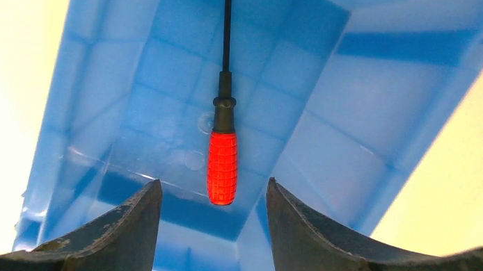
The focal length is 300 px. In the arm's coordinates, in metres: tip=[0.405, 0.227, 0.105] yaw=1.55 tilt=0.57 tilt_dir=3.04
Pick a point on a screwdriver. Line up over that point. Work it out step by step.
Screwdriver: at (223, 167)
Going straight down, the gripper lands at: (208, 141)
Gap right in the picture ≈ 0.010 m
Gap up in the picture ≈ -0.017 m
Picture right, in the arm's axes = (cos(yaw), sin(yaw)) = (cos(1.55), sin(1.55)) = (0.021, 1.000)
Picture up, in the arm's axes = (-sin(yaw), cos(yaw)) = (-1.000, 0.021)
Move = gap right * picture right + gap up * picture up = 0.010 * (0.021, 1.000) + (-0.017) * (-1.000, 0.021) = (0.017, 0.010) m
New position = tip + move = (0.405, 0.227) + (0.017, 0.010) = (0.422, 0.237) m
Distance to move = sqrt(0.017^2 + 0.010^2) = 0.01972 m
Lined up before moving (within 0.02 m)? 0.01972 < 0.02, so yes
